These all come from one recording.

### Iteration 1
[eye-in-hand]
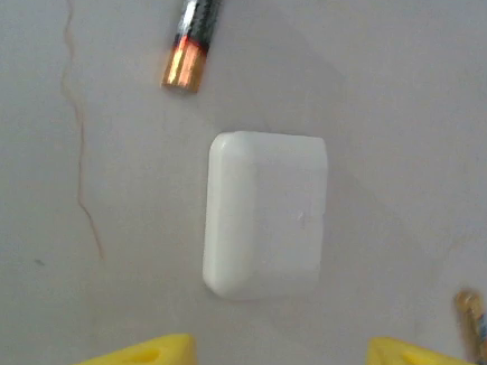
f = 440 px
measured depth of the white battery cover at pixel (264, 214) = 5.8 inches.
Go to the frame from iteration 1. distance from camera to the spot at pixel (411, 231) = 6.9 inches.
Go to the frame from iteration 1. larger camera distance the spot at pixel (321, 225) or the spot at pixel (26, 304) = The spot at pixel (321, 225).

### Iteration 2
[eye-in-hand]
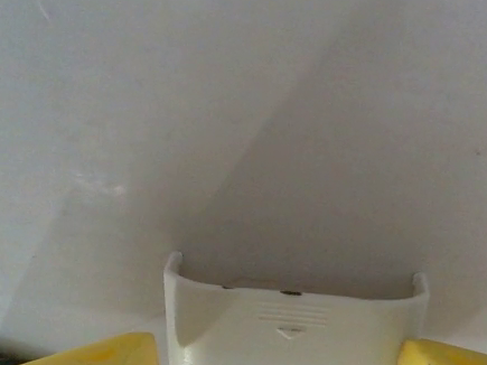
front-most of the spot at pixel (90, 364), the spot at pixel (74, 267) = The spot at pixel (90, 364).
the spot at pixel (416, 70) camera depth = 3.0 inches.
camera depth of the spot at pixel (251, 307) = 3.5 inches.
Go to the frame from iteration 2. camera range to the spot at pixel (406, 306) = 3.3 inches.

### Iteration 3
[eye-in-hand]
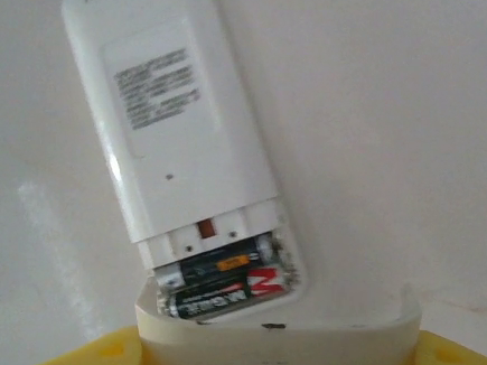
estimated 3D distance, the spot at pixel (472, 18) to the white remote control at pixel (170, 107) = 4.4 inches.
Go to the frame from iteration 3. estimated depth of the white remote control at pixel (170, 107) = 5.9 inches.
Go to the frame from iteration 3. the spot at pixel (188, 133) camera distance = 5.8 inches.
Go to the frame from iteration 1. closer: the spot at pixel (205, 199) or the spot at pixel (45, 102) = The spot at pixel (45, 102).
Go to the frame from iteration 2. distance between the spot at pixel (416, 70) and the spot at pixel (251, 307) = 2.2 inches.
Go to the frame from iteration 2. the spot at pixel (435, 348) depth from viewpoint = 3.1 inches.
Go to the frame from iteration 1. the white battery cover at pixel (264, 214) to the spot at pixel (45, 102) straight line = 2.9 inches.
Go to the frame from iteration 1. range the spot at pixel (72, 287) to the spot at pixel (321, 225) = 3.2 inches.
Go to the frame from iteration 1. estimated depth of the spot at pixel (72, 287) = 5.0 inches.
